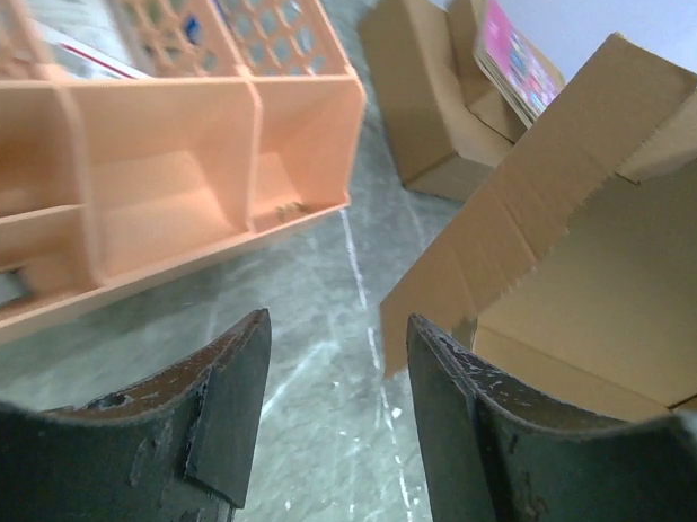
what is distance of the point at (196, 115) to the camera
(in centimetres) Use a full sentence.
The point at (196, 115) appears at a camera distance of 20.7 cm.

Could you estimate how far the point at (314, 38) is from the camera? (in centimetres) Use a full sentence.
The point at (314, 38) has a depth from the camera of 26.8 cm.

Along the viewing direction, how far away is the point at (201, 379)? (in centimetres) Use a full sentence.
The distance from the camera to the point at (201, 379) is 8.8 cm.

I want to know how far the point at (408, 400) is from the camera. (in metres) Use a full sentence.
In camera coordinates, the point at (408, 400) has a depth of 0.328 m.

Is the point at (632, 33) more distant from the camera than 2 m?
nope

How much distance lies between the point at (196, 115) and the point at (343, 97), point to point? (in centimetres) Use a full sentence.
The direct distance between the point at (196, 115) and the point at (343, 97) works out to 9.5 cm.

